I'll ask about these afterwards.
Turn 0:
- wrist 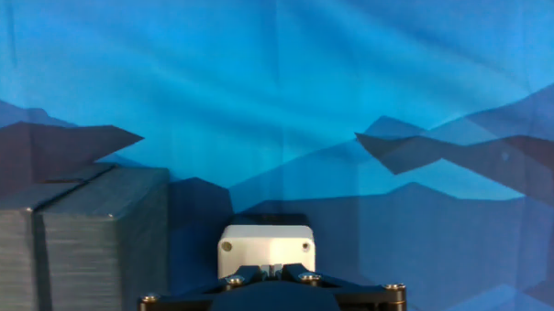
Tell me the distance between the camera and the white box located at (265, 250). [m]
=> ~0.297 metres
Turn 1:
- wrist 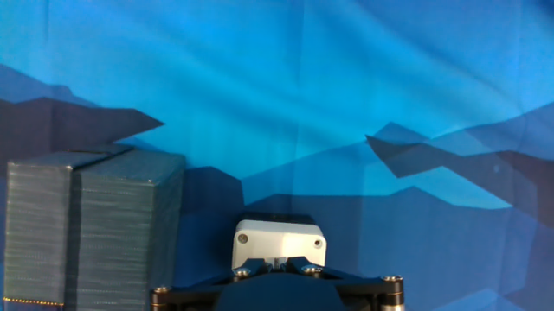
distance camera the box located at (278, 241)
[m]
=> ~0.294 metres
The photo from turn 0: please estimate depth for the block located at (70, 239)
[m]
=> ~0.215 metres
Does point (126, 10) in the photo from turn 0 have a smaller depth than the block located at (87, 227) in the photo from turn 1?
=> no
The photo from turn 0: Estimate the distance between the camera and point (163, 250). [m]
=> ~0.338 metres
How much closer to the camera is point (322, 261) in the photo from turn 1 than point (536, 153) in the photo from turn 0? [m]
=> 0.058 metres
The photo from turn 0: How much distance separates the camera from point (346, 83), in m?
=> ~0.346 metres
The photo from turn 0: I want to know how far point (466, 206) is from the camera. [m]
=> ~0.360 metres
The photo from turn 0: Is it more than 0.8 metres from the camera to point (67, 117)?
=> no
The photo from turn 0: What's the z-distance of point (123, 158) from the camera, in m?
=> ~0.357 metres
